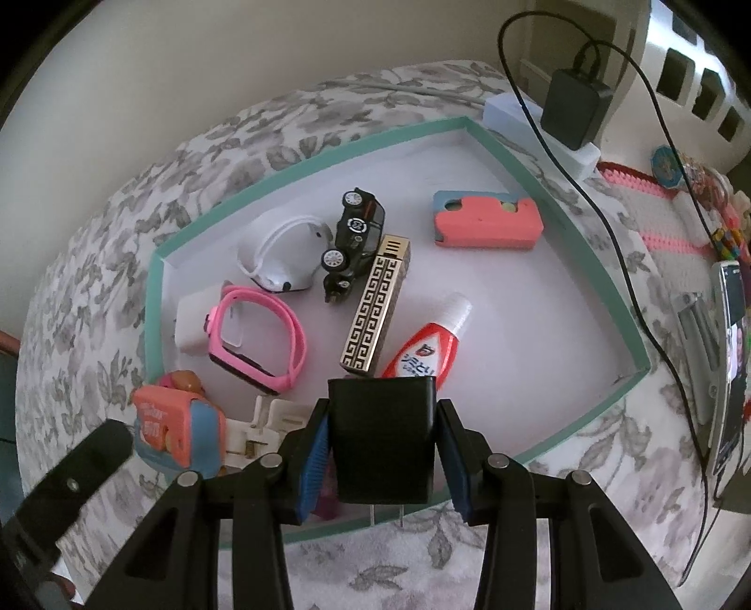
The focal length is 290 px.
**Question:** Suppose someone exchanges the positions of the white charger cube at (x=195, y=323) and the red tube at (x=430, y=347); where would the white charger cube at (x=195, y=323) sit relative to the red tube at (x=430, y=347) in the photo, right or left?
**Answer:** right

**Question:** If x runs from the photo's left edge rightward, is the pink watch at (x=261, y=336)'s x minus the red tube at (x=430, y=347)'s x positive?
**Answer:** no

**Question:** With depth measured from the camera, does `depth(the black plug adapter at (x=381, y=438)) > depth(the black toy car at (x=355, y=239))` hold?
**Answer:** no

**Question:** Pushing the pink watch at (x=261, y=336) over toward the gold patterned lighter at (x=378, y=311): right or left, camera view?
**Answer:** right

